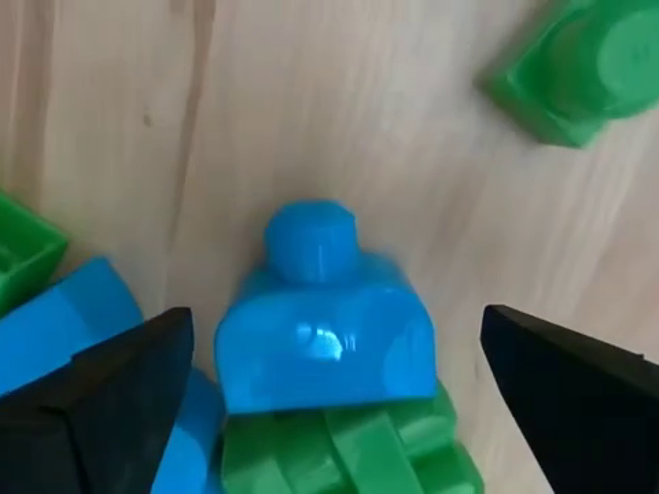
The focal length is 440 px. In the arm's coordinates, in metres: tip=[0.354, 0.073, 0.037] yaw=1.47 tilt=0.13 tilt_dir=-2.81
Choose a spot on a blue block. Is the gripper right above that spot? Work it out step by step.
Blue block: pixel (323, 323)
Where the gripper would land: (341, 323)
Offset right in the picture ≈ -0.004 m
Offset up in the picture ≈ 0.001 m
Picture right, in the arm's axes = (cos(yaw), sin(yaw)) = (cos(1.47), sin(1.47)) = (0.101, 0.995)
Picture up, in the arm's axes = (-sin(yaw), cos(yaw)) = (-0.995, 0.101)
Move = offset right × picture right + offset up × picture up = -0.004 × (0.101, 0.995) + 0.001 × (-0.995, 0.101) = (-0.001, -0.004) m
Target = tip + move = (0.354, 0.073) + (-0.001, -0.004) = (0.353, 0.069) m
Distance to move = √((-0.001)² + (-0.004)²) = 0.004 m
Lined up (within 0.02 m)? 0.004 < 0.02, so yes
